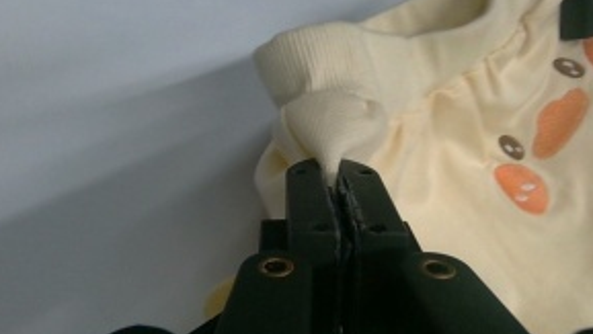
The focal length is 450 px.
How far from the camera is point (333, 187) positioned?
115 mm

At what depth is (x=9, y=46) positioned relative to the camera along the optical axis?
16.6 centimetres

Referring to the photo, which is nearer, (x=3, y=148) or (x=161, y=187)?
(x=3, y=148)

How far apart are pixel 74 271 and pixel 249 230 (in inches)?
2.64

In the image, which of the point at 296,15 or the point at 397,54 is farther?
the point at 296,15

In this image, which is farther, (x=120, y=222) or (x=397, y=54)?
(x=397, y=54)

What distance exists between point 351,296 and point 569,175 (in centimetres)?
20.3

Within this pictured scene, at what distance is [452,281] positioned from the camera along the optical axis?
0.069 meters

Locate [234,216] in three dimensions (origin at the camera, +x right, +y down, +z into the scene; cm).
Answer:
(-2.6, 2.0, 18.5)

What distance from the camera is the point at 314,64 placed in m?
0.159

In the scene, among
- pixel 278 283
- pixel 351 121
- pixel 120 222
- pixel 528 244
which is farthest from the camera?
pixel 528 244

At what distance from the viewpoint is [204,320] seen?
16.0 centimetres

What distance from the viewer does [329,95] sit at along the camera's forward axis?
148 mm

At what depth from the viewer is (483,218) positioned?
22.5 cm

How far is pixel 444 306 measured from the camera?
64 millimetres

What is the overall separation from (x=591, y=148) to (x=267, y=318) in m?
0.238

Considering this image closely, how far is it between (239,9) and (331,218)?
7.21 inches

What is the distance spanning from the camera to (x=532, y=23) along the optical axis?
0.741 ft

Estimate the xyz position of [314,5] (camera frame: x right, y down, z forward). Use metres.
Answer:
(0.011, -0.100, 0.276)

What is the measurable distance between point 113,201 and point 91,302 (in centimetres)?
3.6

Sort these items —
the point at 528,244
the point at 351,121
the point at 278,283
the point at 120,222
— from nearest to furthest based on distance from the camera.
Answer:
1. the point at 278,283
2. the point at 351,121
3. the point at 120,222
4. the point at 528,244

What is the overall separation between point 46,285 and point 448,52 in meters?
0.185

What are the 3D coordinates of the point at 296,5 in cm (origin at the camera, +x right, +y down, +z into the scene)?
(0.0, -9.7, 26.6)
